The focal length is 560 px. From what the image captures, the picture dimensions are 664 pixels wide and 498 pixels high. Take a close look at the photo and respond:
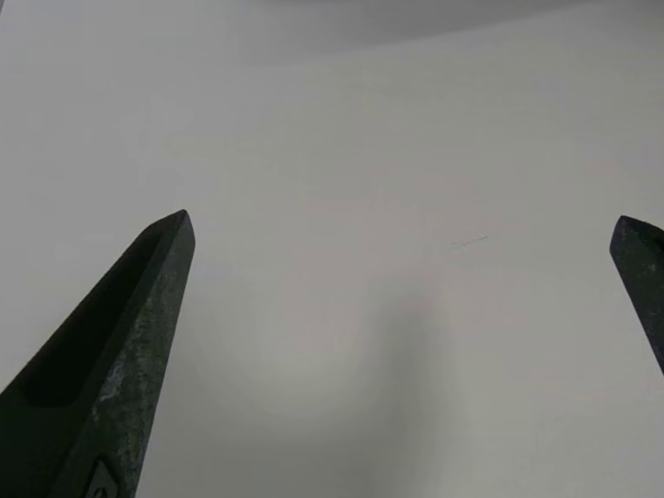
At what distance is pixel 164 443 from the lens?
235 millimetres

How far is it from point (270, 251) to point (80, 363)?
183mm

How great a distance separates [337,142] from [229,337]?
108mm

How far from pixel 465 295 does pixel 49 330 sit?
0.636ft

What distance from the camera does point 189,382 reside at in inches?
9.62

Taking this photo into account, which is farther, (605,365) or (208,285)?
(208,285)

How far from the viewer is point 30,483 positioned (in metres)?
0.064

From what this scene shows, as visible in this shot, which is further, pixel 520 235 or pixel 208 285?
pixel 208 285

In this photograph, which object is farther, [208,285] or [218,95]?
[218,95]

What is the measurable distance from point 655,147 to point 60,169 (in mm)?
302

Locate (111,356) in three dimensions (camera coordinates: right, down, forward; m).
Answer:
(-0.031, 0.015, 0.081)

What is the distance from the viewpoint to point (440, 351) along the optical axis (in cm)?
22.6

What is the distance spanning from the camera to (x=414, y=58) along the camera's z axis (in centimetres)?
29.5

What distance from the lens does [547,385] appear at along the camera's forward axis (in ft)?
0.693

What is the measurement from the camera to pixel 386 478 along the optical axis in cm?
21.0

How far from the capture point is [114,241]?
285mm

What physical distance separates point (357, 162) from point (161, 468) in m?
0.160

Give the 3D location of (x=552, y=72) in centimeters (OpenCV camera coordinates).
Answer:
(10.9, -8.7, 27.2)

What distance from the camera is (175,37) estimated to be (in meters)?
0.342

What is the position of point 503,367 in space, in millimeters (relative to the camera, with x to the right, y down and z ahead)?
(67, 46, 218)

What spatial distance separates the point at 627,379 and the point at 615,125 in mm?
118

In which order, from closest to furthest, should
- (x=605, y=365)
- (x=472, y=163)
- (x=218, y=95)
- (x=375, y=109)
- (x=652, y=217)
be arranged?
(x=605, y=365) → (x=652, y=217) → (x=472, y=163) → (x=375, y=109) → (x=218, y=95)

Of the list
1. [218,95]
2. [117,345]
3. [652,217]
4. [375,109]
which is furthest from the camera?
[218,95]
